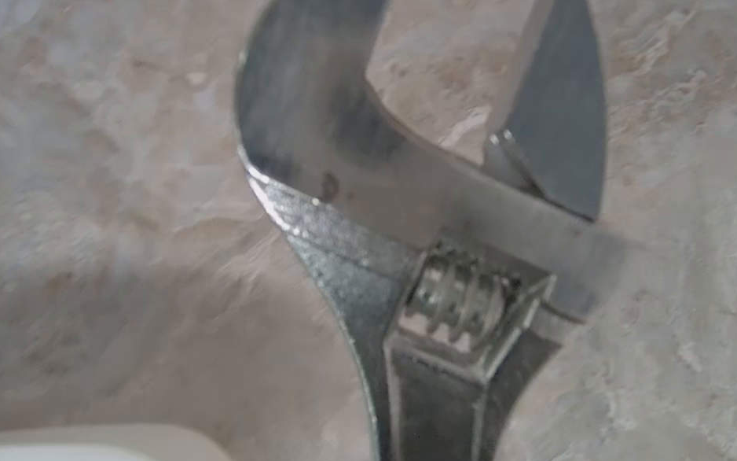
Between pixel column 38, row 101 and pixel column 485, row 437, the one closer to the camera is pixel column 485, row 437.
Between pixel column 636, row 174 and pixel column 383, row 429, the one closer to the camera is pixel column 383, row 429.
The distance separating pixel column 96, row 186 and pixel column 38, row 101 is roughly 0.046 m.
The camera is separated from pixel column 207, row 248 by 0.257 m.
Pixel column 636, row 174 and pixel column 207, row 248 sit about 0.205 m from each other.
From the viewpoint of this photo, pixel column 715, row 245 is 0.234 m away.
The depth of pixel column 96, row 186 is 0.262 m.
